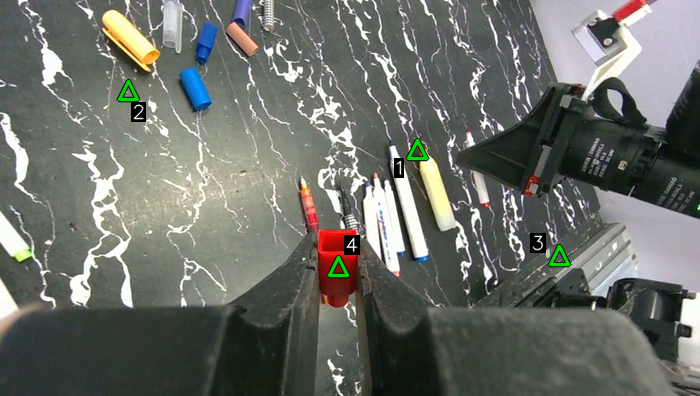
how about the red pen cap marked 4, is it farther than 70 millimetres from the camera Yes
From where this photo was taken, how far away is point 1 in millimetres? 431 millimetres
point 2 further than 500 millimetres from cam No
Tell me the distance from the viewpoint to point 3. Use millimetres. 554 millimetres
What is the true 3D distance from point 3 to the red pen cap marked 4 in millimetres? 552 millimetres
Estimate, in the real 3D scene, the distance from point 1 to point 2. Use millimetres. 302 millimetres
